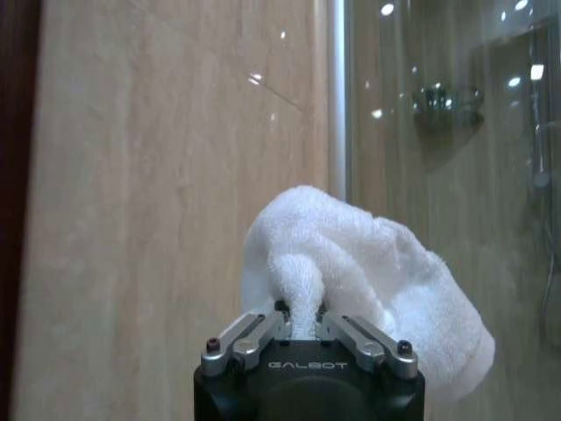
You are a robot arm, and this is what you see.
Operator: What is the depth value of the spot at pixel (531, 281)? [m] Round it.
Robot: 0.42
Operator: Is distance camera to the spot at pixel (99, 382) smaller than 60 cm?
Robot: yes
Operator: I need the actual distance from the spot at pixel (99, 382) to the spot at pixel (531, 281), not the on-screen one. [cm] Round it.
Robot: 58
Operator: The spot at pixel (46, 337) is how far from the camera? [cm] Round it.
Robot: 26
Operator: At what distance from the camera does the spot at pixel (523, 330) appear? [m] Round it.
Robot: 0.42
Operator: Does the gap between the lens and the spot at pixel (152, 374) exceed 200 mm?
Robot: yes
